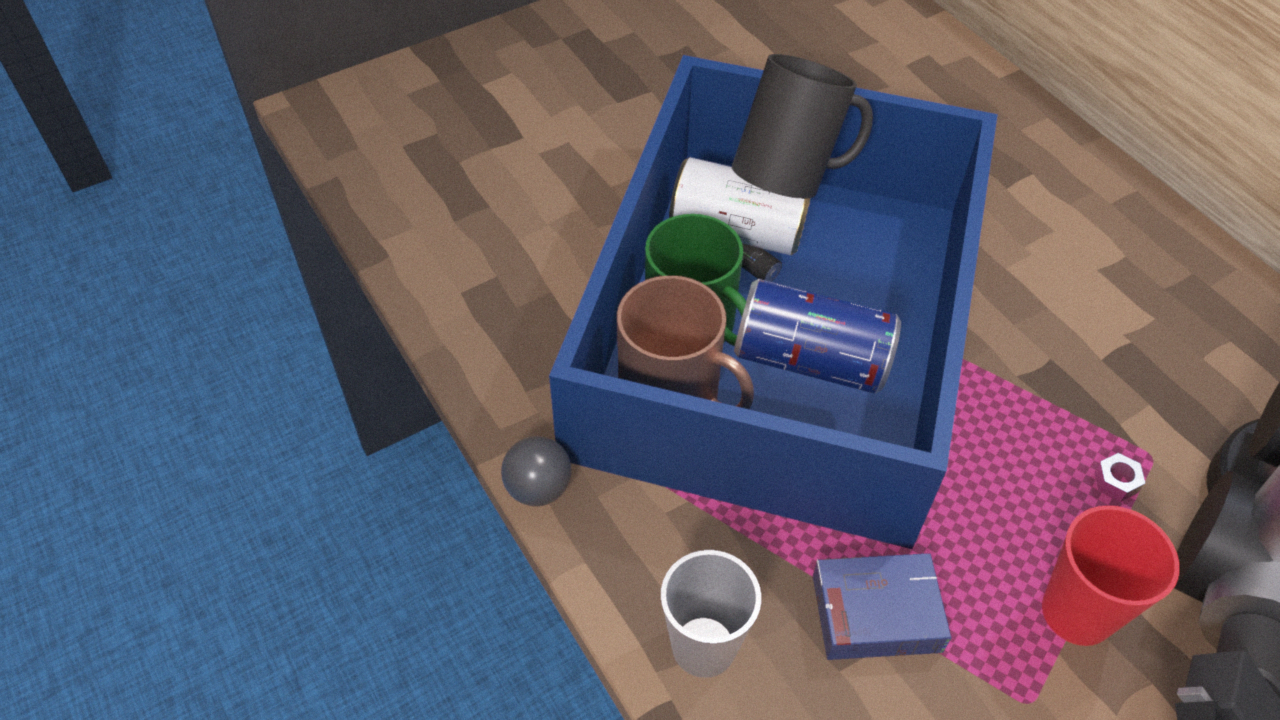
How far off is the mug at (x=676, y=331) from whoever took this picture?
96.8 cm
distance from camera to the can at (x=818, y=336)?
87.2 cm
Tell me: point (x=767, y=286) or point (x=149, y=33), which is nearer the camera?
point (x=767, y=286)
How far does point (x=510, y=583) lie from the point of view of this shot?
165.4 cm
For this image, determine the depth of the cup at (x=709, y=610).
84.6 cm
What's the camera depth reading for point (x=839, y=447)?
81.4 cm
